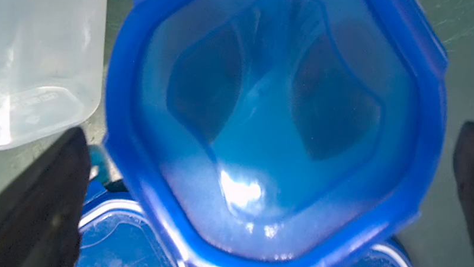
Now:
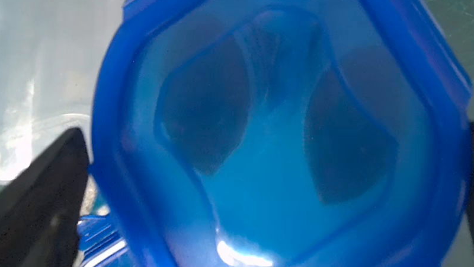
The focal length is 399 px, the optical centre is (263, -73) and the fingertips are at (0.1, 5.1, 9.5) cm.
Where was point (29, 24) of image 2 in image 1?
out of view
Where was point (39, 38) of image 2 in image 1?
[16, 11]
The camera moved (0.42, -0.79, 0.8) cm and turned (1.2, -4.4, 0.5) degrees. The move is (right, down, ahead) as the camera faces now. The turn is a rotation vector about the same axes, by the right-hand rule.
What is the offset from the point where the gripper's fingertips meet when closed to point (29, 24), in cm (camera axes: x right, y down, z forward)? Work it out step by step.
Same point in image 1: out of view, so can't triangulate
Estimated depth ≈ 18.2 cm
Right of the camera ≈ -10.7 cm
Down from the camera ≈ 4.1 cm
Offset = (right, down, depth) − fingertips = (-10.7, 4.1, 18.2) − (0.1, 5.1, 9.5) = (-10.8, -1.0, 8.7) cm
Would closing now pinch that exact spot? no
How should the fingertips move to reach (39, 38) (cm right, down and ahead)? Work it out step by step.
Same point in image 1: (16, 11)
Lens distortion: small, but non-square pixels can throw off triangulation
Estimated depth ≈ 18.3 cm
Right of the camera ≈ -10.3 cm
Down from the camera ≈ 4.8 cm
Offset = (right, down, depth) − fingertips = (-10.3, 4.8, 18.3) − (0.1, 5.1, 9.5) = (-10.4, -0.3, 8.8) cm
Would closing now pinch that exact spot? no
